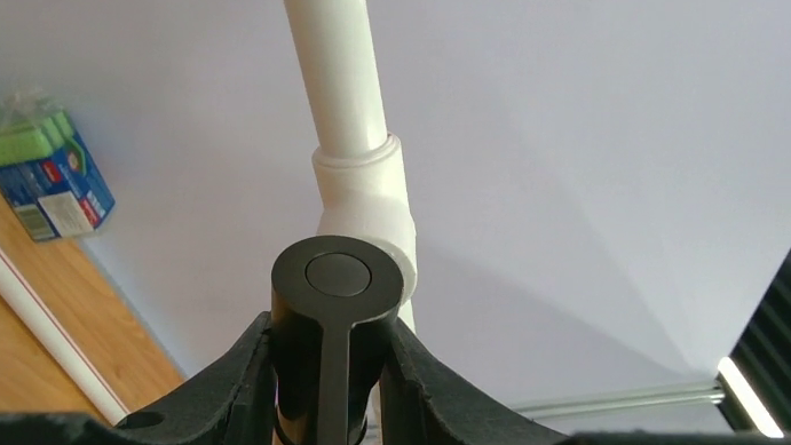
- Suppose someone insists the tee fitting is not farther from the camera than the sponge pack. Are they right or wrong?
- Right.
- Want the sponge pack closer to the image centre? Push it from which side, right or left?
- Left.
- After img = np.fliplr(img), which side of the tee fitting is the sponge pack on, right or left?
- Right.
